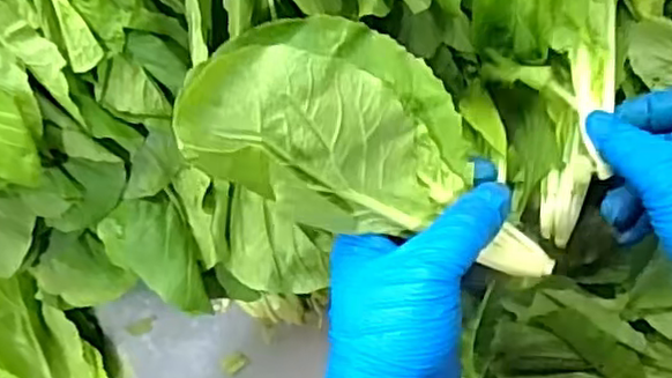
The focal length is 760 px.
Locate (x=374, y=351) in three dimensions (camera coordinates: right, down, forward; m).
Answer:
(0.016, 0.068, 0.313)

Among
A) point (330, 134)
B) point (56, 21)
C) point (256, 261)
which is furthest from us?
point (256, 261)

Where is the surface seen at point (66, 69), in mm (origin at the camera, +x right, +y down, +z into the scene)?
(-140, -62, 407)

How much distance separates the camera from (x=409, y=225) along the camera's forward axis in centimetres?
33.8

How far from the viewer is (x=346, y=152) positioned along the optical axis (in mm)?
322

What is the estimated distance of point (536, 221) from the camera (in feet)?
1.436

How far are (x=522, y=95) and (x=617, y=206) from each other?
0.095m

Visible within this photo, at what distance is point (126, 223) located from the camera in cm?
45.2

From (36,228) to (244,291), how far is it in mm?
126

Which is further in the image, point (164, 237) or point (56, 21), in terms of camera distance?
point (164, 237)

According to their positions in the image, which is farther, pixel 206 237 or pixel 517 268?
pixel 206 237

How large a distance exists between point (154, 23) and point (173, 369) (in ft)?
0.839

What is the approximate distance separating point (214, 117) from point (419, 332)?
12.2 centimetres

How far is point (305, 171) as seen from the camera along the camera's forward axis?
12.69 inches

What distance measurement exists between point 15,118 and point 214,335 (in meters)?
0.218

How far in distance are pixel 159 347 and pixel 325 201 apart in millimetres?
283

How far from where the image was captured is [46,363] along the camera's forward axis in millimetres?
541

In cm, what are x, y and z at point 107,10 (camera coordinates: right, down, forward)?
(-12.0, -9.4, 41.3)

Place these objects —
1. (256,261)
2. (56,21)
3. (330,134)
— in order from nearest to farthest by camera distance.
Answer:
(330,134), (56,21), (256,261)

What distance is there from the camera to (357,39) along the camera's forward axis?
350 mm

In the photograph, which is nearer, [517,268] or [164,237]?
[517,268]

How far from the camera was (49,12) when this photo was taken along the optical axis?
40.7 centimetres

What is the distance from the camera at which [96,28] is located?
1.351 ft
